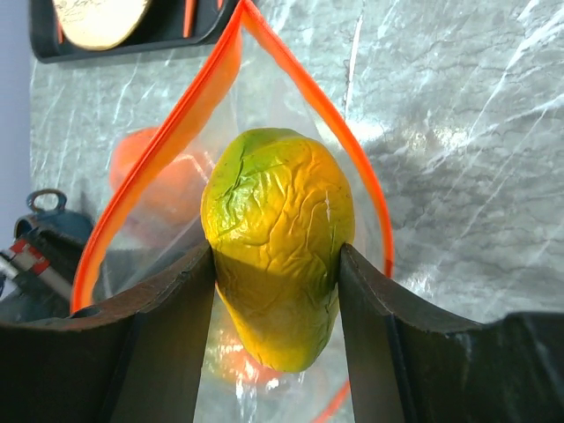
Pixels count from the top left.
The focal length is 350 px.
Point (315, 149) is at a depth of 12.8 centimeters.
Measured from the camera, point (314, 242) is 12.6 centimeters away.
The z-distance from the camera to the yellow-green mango at (278, 256) is 12.4 centimeters.
The distance from the camera to point (126, 35) is 31.4 centimeters.
Between point (189, 370) and point (331, 267), the greater distance from the camera belongs to point (331, 267).
